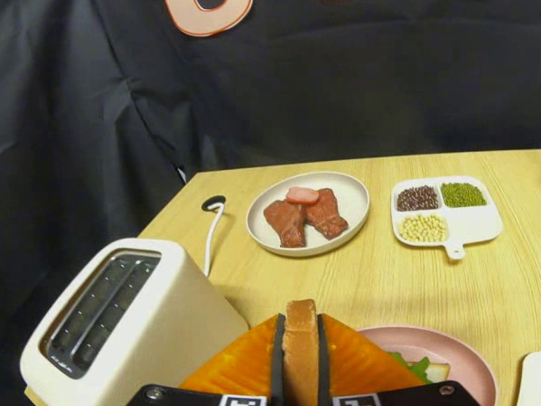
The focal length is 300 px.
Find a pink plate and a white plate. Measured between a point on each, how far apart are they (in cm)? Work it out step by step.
Pink plate: at (420, 342), depth: about 22.4 cm
White plate: at (351, 193), depth: about 48.8 cm
Difference in the image plane: about 16.1 cm
Depth difference = 48.8 - 22.4 = 26.4 cm
Straight-line distance = sqrt(difference in the image plane^2 + depth difference^2) = sqrt(16.1^2 + 26.4^2) = 30.9 cm
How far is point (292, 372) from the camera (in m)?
0.091
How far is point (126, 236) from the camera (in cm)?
81.1
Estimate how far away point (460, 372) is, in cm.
19.1
